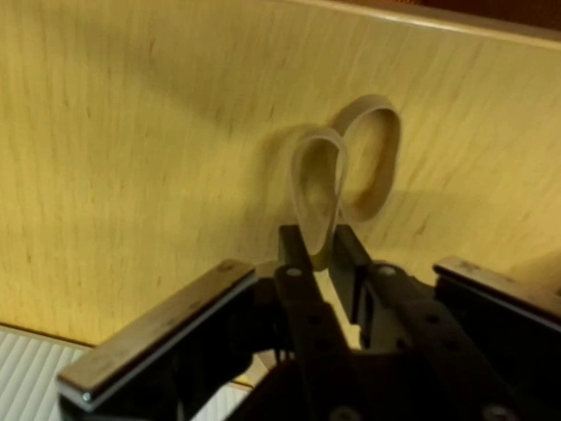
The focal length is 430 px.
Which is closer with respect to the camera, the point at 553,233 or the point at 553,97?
the point at 553,97

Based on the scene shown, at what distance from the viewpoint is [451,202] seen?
7.69 inches

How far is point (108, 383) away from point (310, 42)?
12.6 centimetres

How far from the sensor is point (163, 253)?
20.5 cm

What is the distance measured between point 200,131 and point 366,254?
0.262 ft

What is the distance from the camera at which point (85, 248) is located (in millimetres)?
202

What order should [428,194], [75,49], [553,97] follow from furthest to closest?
1. [428,194]
2. [553,97]
3. [75,49]

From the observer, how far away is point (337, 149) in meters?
0.17

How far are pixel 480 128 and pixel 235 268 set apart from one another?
11.5 centimetres

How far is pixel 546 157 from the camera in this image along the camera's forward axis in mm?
184

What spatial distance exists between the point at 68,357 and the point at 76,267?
0.194ft

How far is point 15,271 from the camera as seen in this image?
208mm

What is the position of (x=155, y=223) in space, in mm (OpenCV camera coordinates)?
(-58, 6, 195)

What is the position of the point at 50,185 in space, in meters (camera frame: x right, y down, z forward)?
(-0.101, -0.011, 0.180)

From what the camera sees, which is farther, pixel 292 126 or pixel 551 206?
pixel 551 206

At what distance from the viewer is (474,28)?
15.4cm

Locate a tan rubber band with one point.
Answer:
[296,184]

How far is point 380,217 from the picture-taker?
19.8 centimetres
